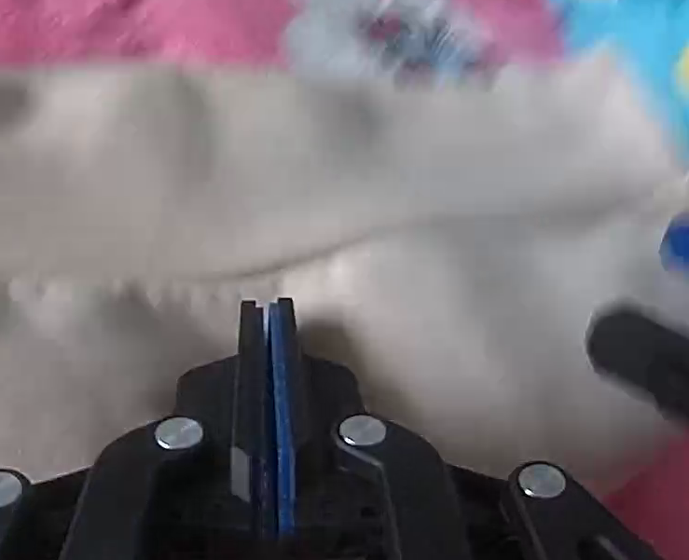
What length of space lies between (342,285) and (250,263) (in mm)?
24

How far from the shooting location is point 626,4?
43.4 cm

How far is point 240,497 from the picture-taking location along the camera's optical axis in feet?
0.25

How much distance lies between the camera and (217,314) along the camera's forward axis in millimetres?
133

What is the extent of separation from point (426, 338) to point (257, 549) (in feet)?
0.24

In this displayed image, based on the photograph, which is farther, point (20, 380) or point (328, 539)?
point (20, 380)

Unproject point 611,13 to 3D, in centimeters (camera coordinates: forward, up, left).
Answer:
(45.3, 23.0, -25.6)

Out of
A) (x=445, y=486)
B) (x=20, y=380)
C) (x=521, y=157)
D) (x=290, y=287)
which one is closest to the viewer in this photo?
(x=445, y=486)

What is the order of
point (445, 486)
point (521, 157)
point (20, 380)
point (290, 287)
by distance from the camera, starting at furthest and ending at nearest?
1. point (521, 157)
2. point (290, 287)
3. point (20, 380)
4. point (445, 486)

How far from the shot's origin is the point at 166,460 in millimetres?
74

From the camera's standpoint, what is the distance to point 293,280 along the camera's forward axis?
0.15 meters

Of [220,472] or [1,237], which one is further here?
[1,237]

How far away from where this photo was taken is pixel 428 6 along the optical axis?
43.7cm

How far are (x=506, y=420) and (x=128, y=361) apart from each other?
86 millimetres

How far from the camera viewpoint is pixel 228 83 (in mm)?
184

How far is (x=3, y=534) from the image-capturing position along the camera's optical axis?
0.185ft

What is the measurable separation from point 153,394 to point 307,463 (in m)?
0.04

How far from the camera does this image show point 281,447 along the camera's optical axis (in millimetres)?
84

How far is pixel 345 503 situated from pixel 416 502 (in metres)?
0.01

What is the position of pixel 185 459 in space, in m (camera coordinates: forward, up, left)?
(0.076, -0.026, 0.021)

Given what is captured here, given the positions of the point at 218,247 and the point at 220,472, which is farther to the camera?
the point at 218,247

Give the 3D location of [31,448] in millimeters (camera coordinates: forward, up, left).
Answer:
(92, -33, 55)

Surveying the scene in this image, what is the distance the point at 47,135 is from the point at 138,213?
0.04 metres
